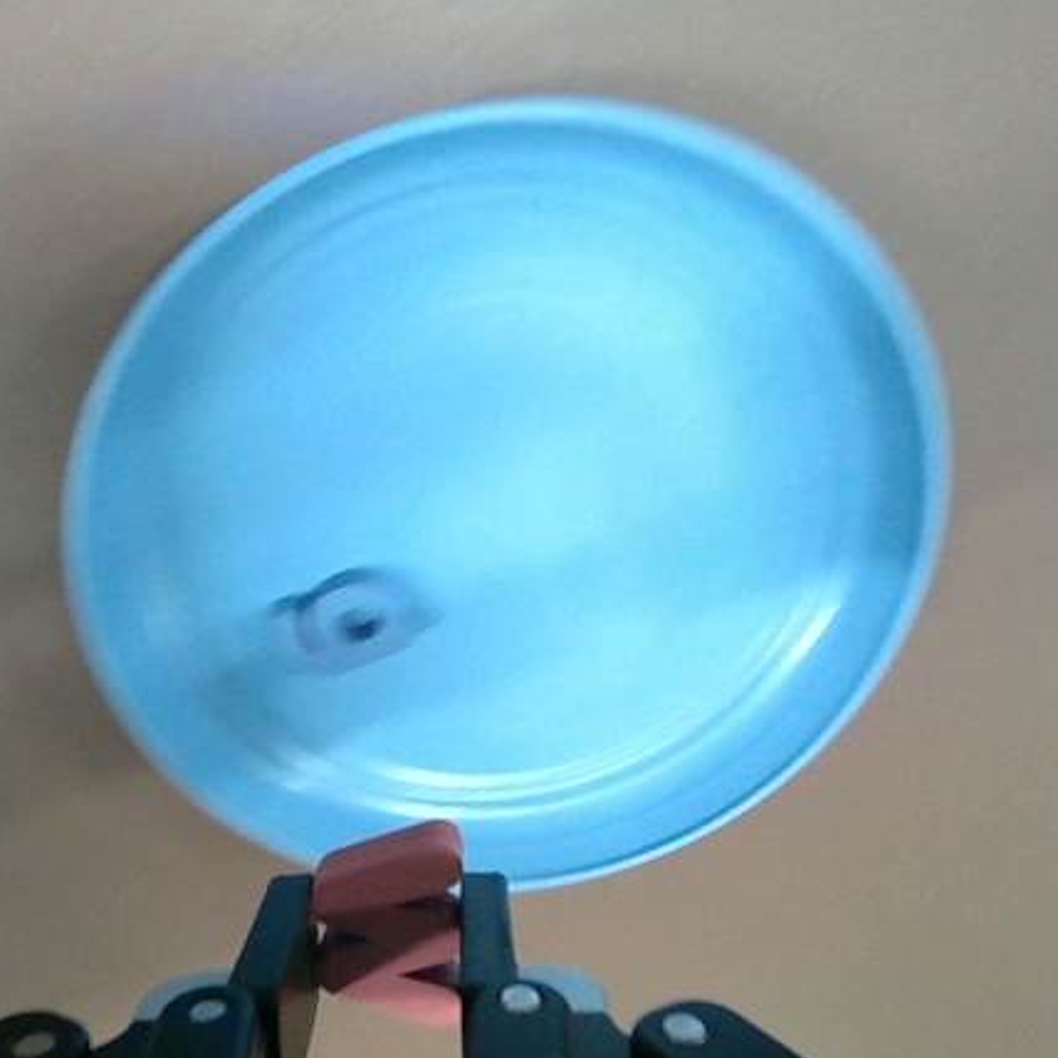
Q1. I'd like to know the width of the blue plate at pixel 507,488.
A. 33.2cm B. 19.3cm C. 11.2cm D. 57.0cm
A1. B

